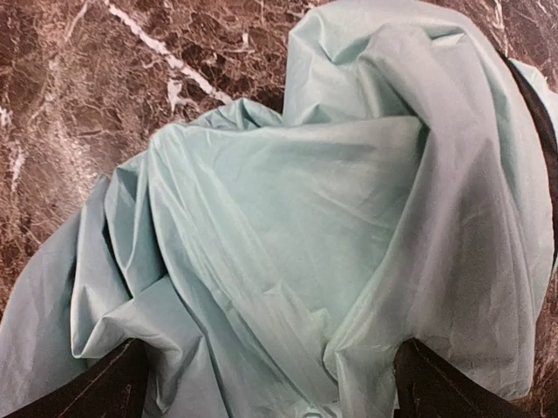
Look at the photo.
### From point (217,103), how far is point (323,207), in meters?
0.109m.

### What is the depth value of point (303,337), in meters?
0.095m.

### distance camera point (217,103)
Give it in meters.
0.165m.

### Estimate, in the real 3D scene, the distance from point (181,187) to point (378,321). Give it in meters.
0.077m.

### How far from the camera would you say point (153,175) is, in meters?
0.099m.

